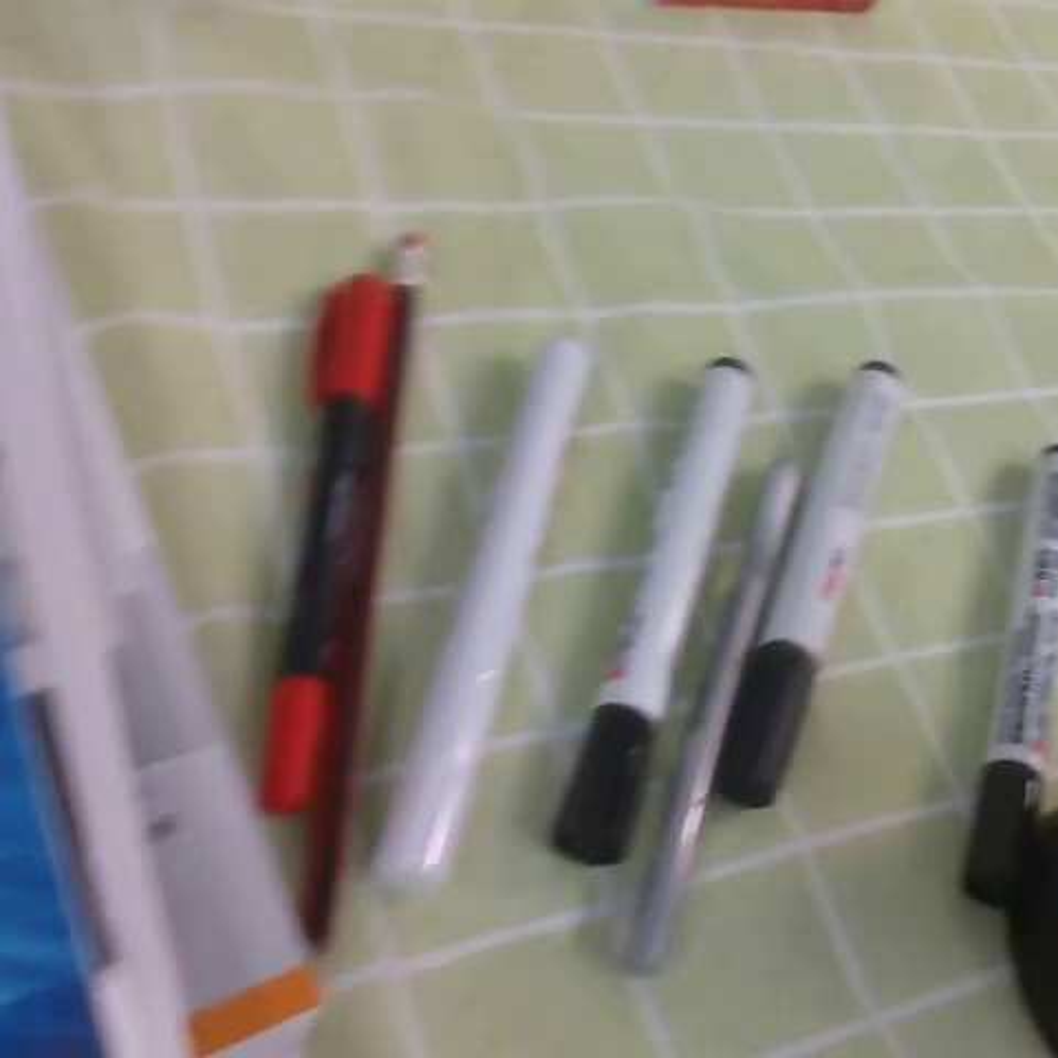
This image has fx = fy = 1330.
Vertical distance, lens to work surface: 257 mm
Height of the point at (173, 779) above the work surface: 19 mm
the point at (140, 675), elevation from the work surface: 19 mm
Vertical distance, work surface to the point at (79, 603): 24 mm
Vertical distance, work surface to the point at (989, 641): 0 mm
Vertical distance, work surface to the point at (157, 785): 19 mm
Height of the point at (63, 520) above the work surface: 26 mm
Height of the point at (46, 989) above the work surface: 41 mm
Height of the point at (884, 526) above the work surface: 0 mm
